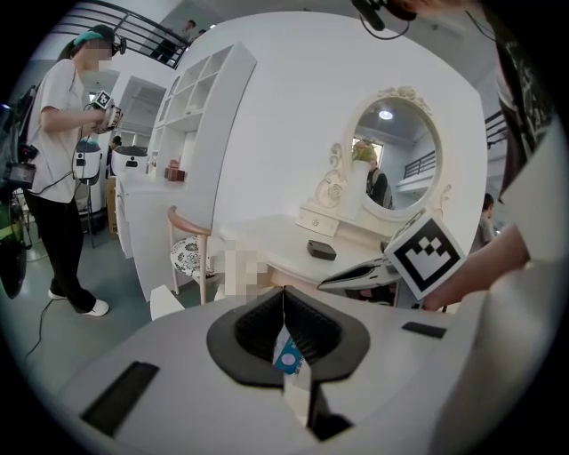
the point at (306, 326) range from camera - 3 inches
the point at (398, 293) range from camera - 4 inches
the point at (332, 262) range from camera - 12 inches
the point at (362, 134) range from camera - 21 inches
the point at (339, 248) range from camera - 17 inches
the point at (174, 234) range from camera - 27 inches
